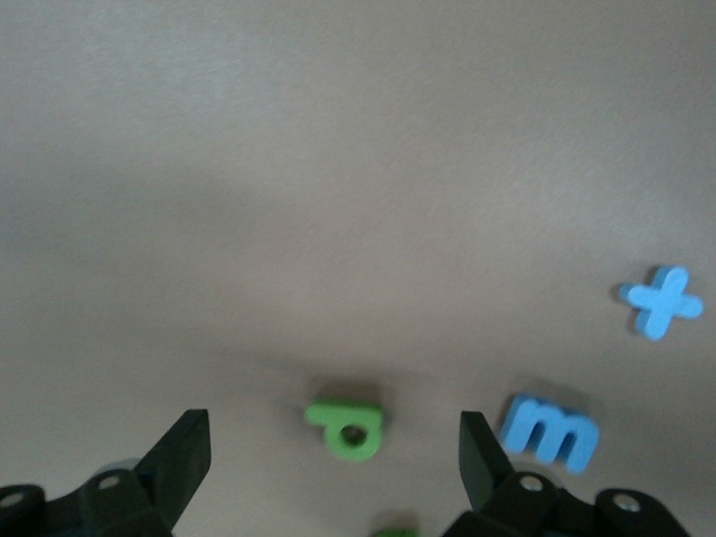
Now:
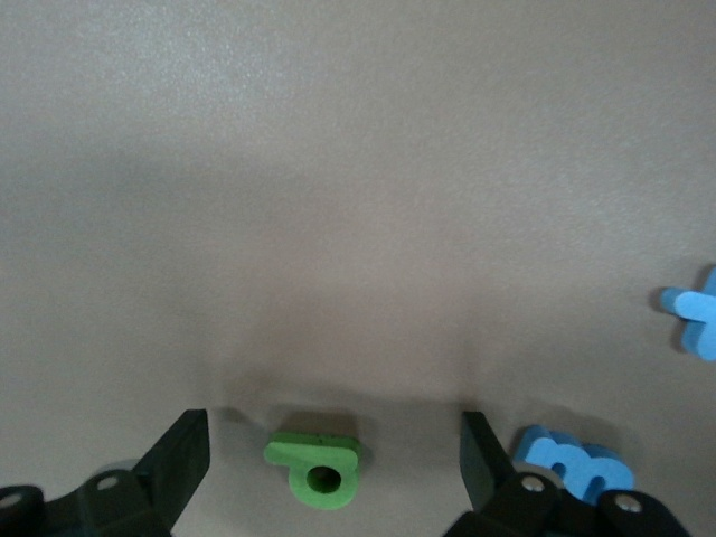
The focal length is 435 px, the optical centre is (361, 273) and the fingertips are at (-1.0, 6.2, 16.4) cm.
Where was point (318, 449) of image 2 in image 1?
[349, 412]
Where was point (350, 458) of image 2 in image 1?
[375, 418]
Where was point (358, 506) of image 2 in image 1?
[380, 459]
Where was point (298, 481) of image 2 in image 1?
[331, 439]
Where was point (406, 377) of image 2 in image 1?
[417, 355]
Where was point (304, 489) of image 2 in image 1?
[336, 445]
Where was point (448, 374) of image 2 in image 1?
[452, 353]
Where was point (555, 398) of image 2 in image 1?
[537, 371]
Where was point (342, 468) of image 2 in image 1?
[368, 427]
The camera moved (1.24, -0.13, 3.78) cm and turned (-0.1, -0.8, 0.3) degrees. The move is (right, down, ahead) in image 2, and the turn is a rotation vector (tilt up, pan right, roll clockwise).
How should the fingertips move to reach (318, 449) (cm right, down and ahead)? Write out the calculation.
Same point in image 1: (349, 412)
Lens distortion: small
Without the rotation = (349, 412) rotated by (0.1, 0.8, -0.3) degrees = (356, 411)
Parallax in x = 356 - 318 = 38 px
Pixels from centre = 356 - 361 = -5 px
Depth = (focal length * move right - pixels from centre * move ahead) / parallax = (435 * 1.24 - (-5) * 3.78) / 38 = (539.4 - (-18.9)) / 38 = 558.3 / 38 = 14.7 cm
Right of the camera = (x - centre x) * depth / focal length = (318 - 361) * 14.7 / 435 = -1.5 cm
Down from the camera = (y - centre y) * depth / focal length = (449 - 273) * 14.7 / 435 = 5.9 cm
From the fingertips = (right, down, depth) - fingertips = (-1.5, 5.9, 14.7) - (-1.0, 6.2, 16.4) = (-0.5, -0.3, -1.7) cm
Is that point where the fingertips would close? yes
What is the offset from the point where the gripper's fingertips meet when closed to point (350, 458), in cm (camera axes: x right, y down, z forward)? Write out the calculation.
Same point in image 1: (375, 418)
Lens distortion: small
Without the rotation = (375, 418) rotated by (0.1, 0.8, -0.3) degrees = (382, 417)
Parallax in y = 417 - 458 = -41 px
Pixels from centre = 417 - 273 = 144 px
Depth = (focal length * move down - pixels from centre * move ahead) / parallax = (435 * (-0.13) - 144 * 3.78) / (-41) = (-56.55 - 544.32) / (-41) = -600.87 / (-41) = 14.7 cm
Right of the camera = (x - centre x) * depth / focal length = (350 - 361) * 14.7 / 435 = -0.4 cm
Down from the camera = (y - centre y) * depth / focal length = (458 - 273) * 14.7 / 435 = 6.3 cm
From the fingertips = (right, down, depth) - fingertips = (-0.4, 6.3, 14.7) - (-1.0, 6.2, 16.4) = (0.6, 0.1, -1.7) cm
Is that point where the fingertips would close? yes
